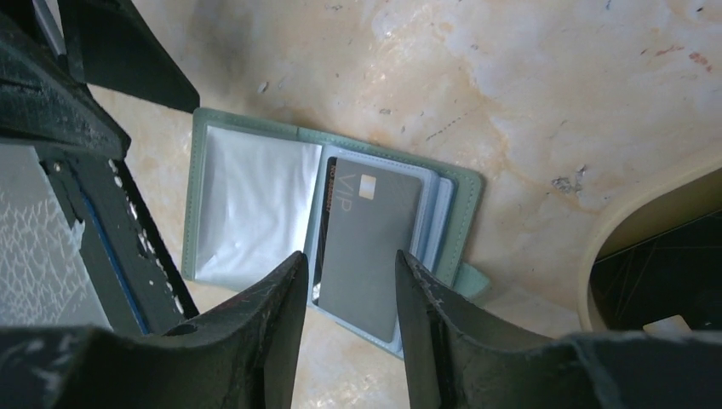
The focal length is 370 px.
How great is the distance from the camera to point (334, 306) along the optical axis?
20.2 centimetres

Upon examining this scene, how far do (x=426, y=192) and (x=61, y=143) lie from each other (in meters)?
0.159

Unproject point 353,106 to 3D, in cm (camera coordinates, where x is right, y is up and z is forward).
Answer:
(-0.4, 5.2, 19.0)

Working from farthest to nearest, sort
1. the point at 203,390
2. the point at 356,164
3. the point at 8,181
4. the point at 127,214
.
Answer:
the point at 8,181
the point at 127,214
the point at 356,164
the point at 203,390

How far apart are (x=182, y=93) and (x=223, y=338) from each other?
19.1cm

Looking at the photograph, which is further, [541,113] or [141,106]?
[141,106]

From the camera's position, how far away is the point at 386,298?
0.182 m

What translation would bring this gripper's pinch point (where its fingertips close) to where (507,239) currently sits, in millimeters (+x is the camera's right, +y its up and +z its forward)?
(67, 6, 11)

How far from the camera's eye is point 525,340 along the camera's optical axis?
6.6 cm

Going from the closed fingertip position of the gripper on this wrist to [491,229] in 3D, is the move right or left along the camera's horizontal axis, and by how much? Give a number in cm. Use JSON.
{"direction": "right", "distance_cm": 6.1}

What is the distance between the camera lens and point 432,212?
16.6 centimetres

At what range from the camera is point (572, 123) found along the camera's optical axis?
0.462 feet

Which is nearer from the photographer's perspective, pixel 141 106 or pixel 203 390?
pixel 203 390

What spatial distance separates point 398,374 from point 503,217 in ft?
0.341

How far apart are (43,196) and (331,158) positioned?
402mm

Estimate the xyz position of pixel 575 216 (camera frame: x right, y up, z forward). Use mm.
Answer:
(84, -3, 145)

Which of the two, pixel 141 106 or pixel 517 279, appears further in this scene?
pixel 141 106

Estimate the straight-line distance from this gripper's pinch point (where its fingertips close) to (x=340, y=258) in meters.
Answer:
0.048

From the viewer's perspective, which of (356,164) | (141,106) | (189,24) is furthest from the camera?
(141,106)

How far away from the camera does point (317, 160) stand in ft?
0.628

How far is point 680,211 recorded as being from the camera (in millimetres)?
112

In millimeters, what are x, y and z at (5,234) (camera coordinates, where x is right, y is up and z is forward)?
(-473, -37, 484)

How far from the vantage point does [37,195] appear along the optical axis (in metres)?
0.414

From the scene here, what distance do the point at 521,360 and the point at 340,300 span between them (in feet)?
0.537

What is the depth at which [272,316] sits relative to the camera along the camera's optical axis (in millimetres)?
85

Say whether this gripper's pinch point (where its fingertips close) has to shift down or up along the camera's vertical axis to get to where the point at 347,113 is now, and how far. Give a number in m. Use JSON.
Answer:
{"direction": "up", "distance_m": 0.069}

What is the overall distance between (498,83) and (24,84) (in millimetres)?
190
